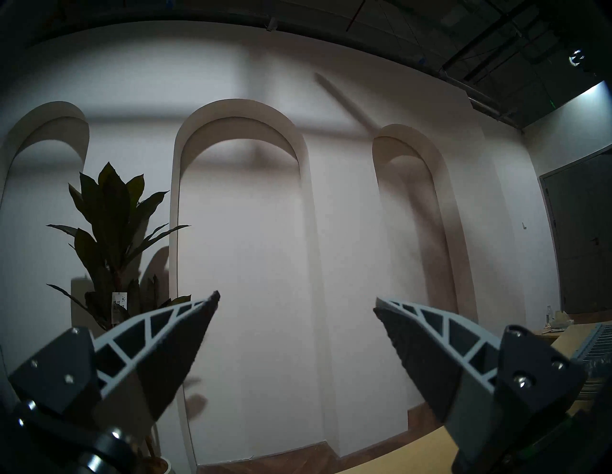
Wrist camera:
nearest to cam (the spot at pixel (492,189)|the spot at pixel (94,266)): The spot at pixel (94,266)
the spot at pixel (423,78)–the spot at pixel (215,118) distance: 6.9 ft
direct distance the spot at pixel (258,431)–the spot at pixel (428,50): 16.7 ft
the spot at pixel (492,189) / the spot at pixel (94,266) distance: 10.0 ft
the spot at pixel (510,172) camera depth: 8.9 ft
